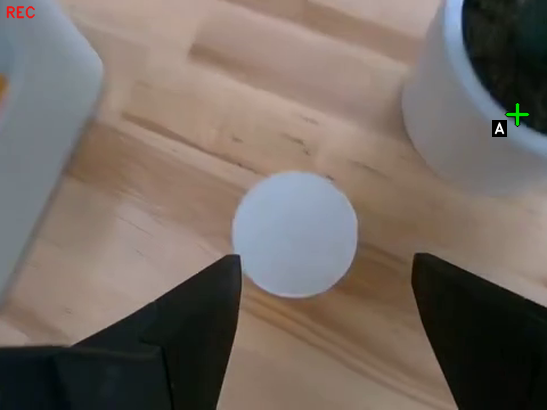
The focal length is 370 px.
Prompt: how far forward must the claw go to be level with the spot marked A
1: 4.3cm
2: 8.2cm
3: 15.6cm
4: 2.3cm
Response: 1

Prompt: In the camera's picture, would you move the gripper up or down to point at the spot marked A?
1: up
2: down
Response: 1

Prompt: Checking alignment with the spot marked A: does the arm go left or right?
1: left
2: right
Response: 2

